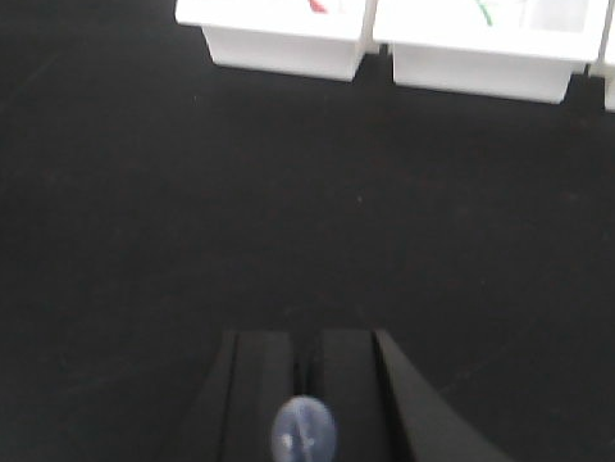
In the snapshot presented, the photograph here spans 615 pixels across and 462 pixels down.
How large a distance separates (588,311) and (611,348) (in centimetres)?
2.4

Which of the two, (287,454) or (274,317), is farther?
(274,317)

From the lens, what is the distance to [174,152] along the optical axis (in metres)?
0.47

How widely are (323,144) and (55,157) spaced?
200mm

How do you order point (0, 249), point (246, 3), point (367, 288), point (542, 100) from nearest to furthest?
point (367, 288), point (0, 249), point (542, 100), point (246, 3)

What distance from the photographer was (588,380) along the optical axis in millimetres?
322

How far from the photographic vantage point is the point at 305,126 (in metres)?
0.48

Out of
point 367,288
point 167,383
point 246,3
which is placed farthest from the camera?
point 246,3

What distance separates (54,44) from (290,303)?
38.3 centimetres

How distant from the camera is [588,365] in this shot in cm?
32.9

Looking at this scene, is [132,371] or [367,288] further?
[367,288]

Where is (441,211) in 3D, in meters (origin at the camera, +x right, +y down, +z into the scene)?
(0.086, -0.013, 0.409)

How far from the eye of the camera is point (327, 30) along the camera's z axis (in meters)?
0.47

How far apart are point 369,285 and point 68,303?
177 millimetres

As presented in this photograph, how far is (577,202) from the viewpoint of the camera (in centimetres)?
40.6

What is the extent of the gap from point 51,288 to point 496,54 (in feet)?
1.09

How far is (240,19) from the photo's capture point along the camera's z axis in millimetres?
482

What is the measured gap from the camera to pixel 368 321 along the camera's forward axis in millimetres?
355

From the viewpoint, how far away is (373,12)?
0.47 m

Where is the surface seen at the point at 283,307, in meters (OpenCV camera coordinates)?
(-0.013, 0.044, 0.365)

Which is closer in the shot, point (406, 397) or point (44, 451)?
point (406, 397)

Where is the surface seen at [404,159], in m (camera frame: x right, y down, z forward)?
(0.068, -0.050, 0.445)
